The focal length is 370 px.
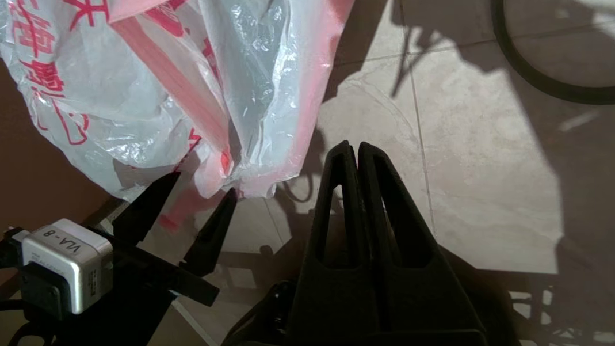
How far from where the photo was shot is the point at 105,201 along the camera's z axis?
750mm

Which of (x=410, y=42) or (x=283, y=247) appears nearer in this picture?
(x=410, y=42)

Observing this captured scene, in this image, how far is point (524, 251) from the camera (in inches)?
22.45

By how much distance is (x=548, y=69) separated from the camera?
41.6 centimetres

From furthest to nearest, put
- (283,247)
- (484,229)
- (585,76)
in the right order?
(283,247)
(484,229)
(585,76)

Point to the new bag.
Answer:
(148, 63)

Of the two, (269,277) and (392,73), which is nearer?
(392,73)

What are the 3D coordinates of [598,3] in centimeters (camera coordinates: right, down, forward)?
(30.7, -17.9, 36.6)

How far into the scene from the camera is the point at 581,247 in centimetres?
53.1

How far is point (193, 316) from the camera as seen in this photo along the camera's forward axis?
110.3 centimetres

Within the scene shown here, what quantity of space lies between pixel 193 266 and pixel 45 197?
459 millimetres

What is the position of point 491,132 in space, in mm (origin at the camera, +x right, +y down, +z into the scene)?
(249, -55, 484)

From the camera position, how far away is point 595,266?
1.768 feet

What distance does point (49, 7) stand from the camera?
0.901 feet

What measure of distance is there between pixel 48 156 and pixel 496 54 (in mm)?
724

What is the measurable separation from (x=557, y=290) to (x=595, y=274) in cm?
6.5

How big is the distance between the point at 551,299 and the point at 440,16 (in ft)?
1.671

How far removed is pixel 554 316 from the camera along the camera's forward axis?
0.621 m
